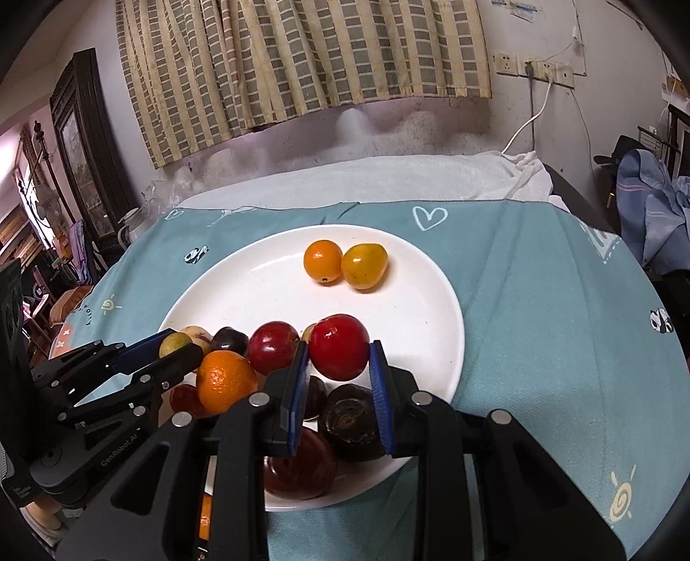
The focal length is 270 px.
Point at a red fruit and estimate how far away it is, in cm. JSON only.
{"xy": [339, 341], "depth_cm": 11.2}
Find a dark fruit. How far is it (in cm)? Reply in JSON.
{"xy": [305, 476], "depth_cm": 9.2}
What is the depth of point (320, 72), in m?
0.66
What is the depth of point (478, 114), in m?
0.70
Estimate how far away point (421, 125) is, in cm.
79.2
